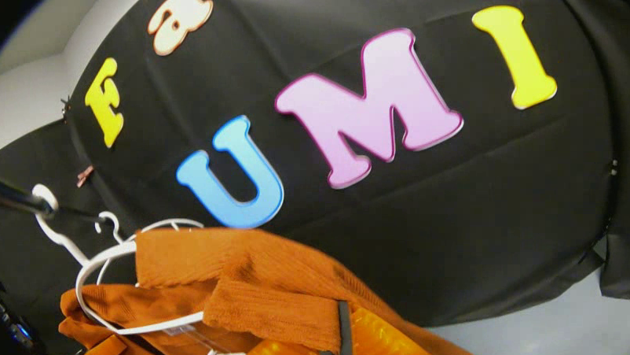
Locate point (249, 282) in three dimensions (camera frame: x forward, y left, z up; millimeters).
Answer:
(112, 34, -58)

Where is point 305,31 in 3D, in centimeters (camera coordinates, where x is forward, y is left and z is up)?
(48.2, 2.8, 38.0)

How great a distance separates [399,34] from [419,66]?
3.72 inches

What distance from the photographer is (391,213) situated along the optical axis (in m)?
0.604

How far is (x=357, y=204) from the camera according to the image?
61.3cm

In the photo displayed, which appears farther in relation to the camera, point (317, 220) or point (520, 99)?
point (317, 220)

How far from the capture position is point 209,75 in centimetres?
56.9

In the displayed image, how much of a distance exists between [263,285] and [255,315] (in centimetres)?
2.1

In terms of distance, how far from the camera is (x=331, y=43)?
48.0 centimetres

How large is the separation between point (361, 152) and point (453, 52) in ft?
1.122

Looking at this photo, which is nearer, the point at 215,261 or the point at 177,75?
the point at 215,261

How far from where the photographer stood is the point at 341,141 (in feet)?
1.839

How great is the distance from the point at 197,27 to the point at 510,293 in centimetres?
147.8

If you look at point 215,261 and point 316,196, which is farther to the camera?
point 316,196

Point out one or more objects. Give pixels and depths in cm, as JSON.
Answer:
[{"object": "knit", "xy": [269, 293], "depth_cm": 10.7}]

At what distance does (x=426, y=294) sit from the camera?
0.711 meters

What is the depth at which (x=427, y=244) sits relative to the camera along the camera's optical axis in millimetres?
622

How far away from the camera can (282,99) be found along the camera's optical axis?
21.73 inches
